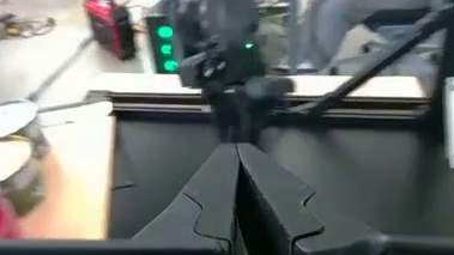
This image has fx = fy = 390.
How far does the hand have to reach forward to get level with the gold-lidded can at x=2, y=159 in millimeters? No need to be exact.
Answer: 303
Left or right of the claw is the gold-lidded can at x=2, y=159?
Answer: left
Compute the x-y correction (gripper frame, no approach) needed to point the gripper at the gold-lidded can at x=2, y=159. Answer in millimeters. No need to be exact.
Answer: 247 to the left / 170 down
